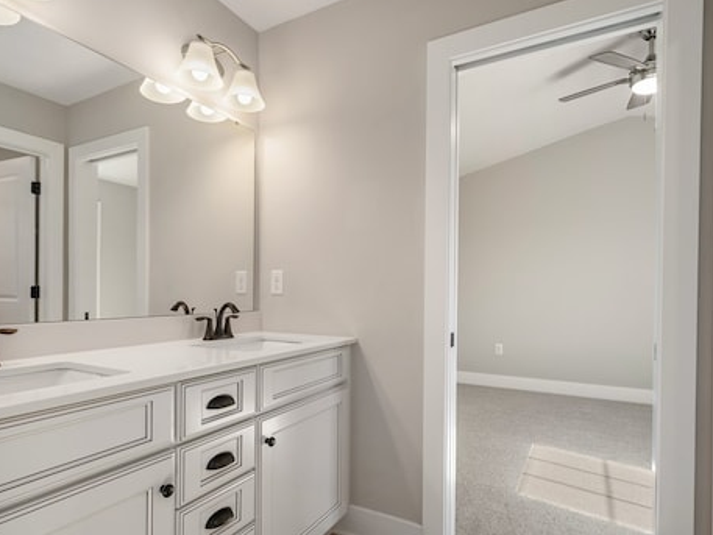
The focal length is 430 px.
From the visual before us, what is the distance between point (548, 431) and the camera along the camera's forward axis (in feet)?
10.9

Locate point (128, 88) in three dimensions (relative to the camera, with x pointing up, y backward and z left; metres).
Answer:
(0.67, -1.63, 0.86)

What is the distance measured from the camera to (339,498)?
5.85 ft

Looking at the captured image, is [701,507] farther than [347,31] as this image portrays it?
No

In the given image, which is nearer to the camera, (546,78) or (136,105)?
(136,105)

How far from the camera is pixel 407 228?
1.83 meters

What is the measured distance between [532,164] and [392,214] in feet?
11.7

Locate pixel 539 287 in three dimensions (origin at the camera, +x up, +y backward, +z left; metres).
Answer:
(-0.24, -4.73, -1.99)

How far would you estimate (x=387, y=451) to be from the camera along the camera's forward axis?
71.6 inches

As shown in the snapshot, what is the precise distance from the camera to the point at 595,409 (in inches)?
156

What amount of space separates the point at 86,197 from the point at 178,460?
1.00 metres

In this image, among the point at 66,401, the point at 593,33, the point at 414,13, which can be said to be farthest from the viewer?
the point at 414,13

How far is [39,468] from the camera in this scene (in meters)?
0.79

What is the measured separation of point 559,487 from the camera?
7.77ft

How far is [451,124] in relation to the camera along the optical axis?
5.76 feet

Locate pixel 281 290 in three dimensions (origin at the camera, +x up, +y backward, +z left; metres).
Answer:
(-0.12, -2.12, 0.38)

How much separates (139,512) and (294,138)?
1696 millimetres

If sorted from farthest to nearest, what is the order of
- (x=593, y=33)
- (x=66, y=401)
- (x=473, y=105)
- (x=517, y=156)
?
(x=517, y=156) > (x=473, y=105) > (x=593, y=33) > (x=66, y=401)

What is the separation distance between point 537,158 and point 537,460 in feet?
10.8

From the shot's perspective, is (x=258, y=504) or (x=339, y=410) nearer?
(x=258, y=504)

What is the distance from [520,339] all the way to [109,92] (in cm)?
445

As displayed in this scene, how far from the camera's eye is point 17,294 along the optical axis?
127cm

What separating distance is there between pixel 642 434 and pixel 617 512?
1.48 meters
